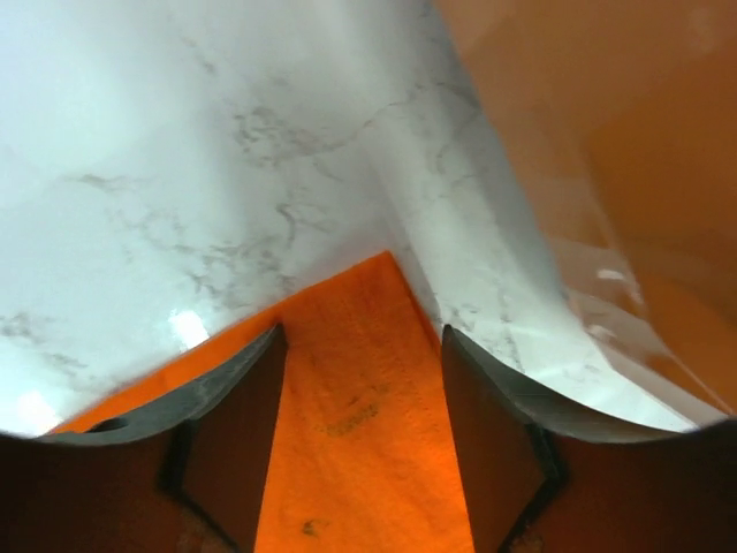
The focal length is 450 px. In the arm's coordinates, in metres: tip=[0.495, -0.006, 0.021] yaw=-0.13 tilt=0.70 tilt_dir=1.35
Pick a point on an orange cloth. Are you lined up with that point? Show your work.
Orange cloth: at (364, 478)
Where the gripper would land if it went straight down: (359, 334)
Gap right in the picture ≈ 0.002 m
Gap up in the picture ≈ -0.055 m
Picture right, in the arm's axes = (cos(yaw), sin(yaw)) = (cos(-0.13), sin(-0.13)) = (0.992, -0.130)
Picture up, in the arm's axes = (-sin(yaw), cos(yaw)) = (0.130, 0.992)
Move = gap right × picture right + gap up × picture up = 0.002 × (0.992, -0.130) + (-0.055) × (0.130, 0.992) = (-0.005, -0.055) m
New position = tip + move = (0.495, -0.006) + (-0.005, -0.055) = (0.490, -0.061) m
Length of the move = √((-0.005)² + (-0.055)²) = 0.055 m
Lined up (within 0.02 m)? 0.055 ≥ 0.02, so no
